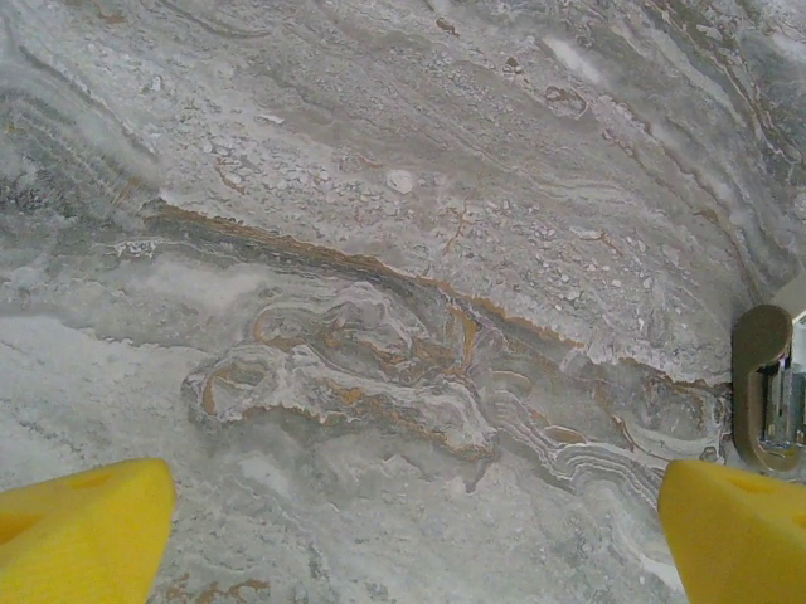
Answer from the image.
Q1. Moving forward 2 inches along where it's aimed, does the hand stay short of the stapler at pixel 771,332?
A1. yes

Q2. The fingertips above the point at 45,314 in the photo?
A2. No.

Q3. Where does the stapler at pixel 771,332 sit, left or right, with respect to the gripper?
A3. Right for the stapler at pixel 771,332.

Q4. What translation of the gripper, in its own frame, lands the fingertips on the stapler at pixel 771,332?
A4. You'd move 5.7 inches to the right, 1.0 inches down and 4.2 inches forward.

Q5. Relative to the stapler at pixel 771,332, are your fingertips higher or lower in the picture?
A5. In the picture, the fingertips appear lower than the stapler at pixel 771,332.

